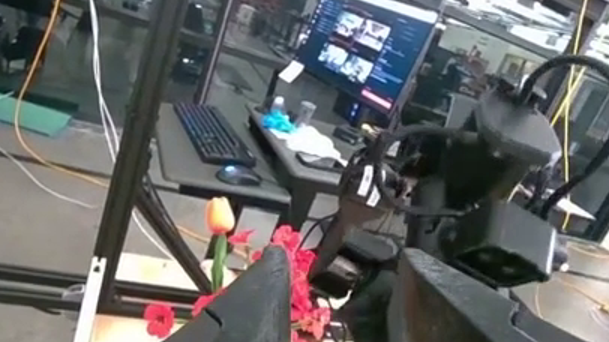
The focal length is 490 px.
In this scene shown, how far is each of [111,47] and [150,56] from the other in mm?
3160

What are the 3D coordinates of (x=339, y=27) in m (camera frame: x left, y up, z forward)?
(-0.115, 0.467, 1.592)

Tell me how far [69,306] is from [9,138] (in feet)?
8.981

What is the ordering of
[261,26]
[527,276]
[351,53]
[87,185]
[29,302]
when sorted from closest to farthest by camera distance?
[527,276] < [29,302] < [351,53] < [87,185] < [261,26]

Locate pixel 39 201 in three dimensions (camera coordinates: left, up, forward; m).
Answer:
(1.383, -0.160, 2.521)

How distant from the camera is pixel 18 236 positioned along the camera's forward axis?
2205 mm

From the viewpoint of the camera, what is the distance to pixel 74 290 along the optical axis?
77.3 centimetres

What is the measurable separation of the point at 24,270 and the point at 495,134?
2.516 ft

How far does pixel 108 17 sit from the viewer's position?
3410 mm

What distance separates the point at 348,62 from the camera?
5.015 feet

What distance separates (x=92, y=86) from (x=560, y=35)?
3.773 m

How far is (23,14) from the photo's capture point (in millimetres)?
3216

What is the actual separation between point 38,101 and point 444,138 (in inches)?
147.02

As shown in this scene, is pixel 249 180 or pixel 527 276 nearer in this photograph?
pixel 527 276

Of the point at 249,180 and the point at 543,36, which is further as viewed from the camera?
the point at 543,36

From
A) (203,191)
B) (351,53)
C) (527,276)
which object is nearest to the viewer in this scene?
(527,276)

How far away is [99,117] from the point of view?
361.0 cm

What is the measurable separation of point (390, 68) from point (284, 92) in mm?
790

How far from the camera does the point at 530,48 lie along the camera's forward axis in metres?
4.071

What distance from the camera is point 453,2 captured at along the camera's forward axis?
150.71 inches

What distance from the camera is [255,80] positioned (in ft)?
12.542

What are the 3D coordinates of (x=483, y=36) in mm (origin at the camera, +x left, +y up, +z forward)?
(-1463, 1096, 3969)
